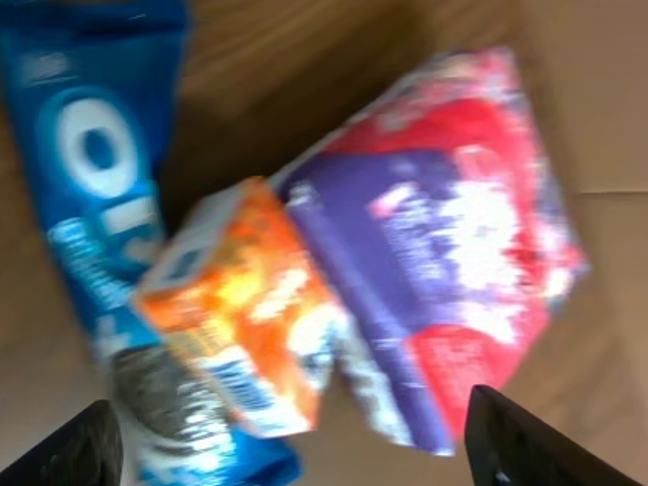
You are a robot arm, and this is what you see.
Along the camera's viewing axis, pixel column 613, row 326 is 384 mm out.
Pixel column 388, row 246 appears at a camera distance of 179 mm.
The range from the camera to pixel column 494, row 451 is 85 mm.
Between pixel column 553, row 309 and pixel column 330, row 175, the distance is 131 mm.
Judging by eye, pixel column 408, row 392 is 197 mm from the camera.
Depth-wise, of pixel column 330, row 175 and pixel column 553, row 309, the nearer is pixel column 330, row 175.
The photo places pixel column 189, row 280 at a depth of 142 mm.
